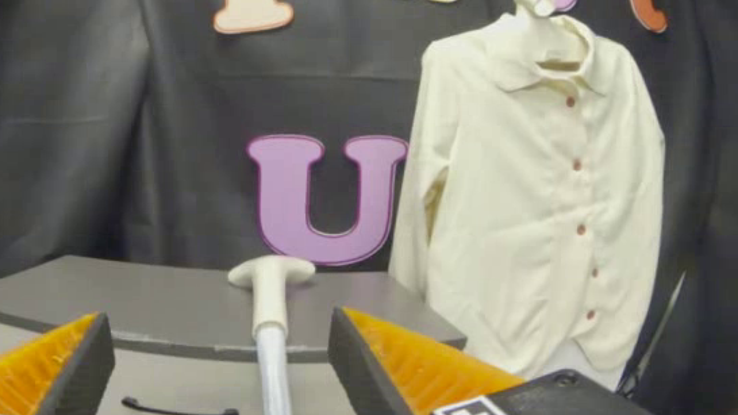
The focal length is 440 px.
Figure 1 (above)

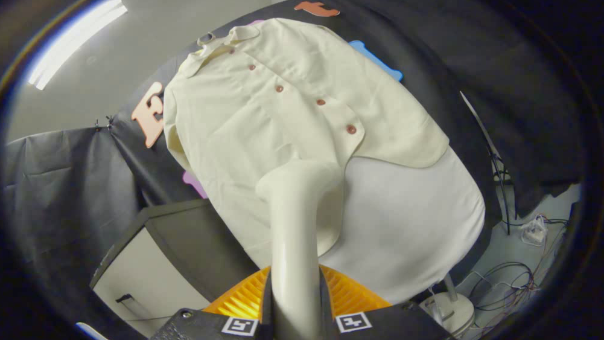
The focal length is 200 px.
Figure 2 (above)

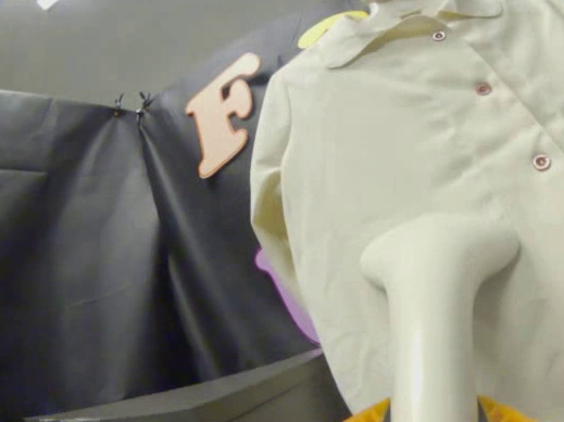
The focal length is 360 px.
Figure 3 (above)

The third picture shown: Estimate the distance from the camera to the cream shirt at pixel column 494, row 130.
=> Looking through the camera, the cream shirt at pixel column 494, row 130 is about 9.7 inches away.
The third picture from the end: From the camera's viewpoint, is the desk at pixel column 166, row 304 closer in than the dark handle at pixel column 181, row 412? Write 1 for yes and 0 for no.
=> 0
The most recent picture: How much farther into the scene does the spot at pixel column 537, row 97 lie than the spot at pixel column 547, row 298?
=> The camera's distance to the spot at pixel column 537, row 97 is greater than its distance to the spot at pixel column 547, row 298 by 2.3 inches.
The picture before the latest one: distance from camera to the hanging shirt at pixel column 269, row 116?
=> The hanging shirt at pixel column 269, row 116 is at a depth of 12.6 inches.
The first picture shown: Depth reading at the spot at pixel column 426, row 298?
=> From the lens, the spot at pixel column 426, row 298 is about 21.6 inches away.
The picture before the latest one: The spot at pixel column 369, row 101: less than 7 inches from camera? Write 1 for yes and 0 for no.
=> 0
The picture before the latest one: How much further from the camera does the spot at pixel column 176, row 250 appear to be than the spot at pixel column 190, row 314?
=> The front-to-back separation from the spot at pixel column 190, row 314 back to the spot at pixel column 176, row 250 is 4.9 inches.
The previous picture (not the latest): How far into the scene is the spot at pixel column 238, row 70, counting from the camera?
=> The camera sees the spot at pixel column 238, row 70 at a depth of 13.8 inches.
